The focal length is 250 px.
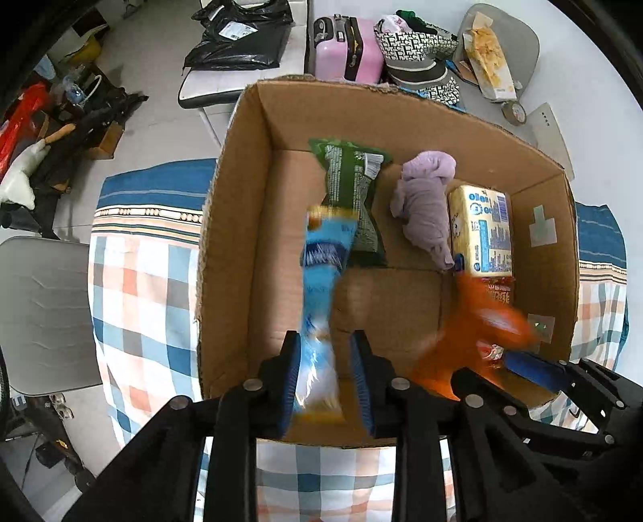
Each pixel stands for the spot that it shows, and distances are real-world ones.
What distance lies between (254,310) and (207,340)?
0.095 m

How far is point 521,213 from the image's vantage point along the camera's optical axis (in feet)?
0.783

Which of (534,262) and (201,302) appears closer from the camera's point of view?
(201,302)

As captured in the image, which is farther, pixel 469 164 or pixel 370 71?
pixel 370 71

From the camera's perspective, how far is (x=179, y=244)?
230mm

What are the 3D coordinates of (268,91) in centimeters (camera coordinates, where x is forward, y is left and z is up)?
(14.9, 4.2, 13.9)

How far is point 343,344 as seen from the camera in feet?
0.769

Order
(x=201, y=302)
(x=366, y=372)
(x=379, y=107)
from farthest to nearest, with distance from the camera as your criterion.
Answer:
(x=379, y=107)
(x=201, y=302)
(x=366, y=372)

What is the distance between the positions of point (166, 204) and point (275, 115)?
0.157 metres

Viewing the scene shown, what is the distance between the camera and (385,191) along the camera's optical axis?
246mm

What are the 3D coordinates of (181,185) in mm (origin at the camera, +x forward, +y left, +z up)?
(236, 162, 99)

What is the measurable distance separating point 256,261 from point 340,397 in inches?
5.84

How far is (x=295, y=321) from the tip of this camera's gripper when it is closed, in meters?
0.107

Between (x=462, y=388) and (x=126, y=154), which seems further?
(x=126, y=154)

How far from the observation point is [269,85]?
0.465ft

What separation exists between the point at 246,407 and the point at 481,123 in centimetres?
24.5

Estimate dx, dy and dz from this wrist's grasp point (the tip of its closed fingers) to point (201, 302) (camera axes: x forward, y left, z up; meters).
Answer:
(0.000, 0.071, 0.017)

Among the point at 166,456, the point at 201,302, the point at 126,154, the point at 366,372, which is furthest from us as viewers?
the point at 126,154

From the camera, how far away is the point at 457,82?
0.593 metres

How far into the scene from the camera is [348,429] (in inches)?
5.67

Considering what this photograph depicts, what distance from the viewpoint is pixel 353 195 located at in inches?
7.60

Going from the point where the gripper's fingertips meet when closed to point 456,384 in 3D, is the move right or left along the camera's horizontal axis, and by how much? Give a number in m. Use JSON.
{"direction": "right", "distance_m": 0.072}

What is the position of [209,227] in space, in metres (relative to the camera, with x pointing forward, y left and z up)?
(0.135, 0.068, 0.027)

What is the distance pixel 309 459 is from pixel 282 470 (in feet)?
0.129

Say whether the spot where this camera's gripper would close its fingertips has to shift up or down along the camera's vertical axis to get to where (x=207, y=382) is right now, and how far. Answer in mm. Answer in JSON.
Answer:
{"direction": "down", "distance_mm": 33}

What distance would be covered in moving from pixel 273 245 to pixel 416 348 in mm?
183

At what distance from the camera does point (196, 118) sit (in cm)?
97.3
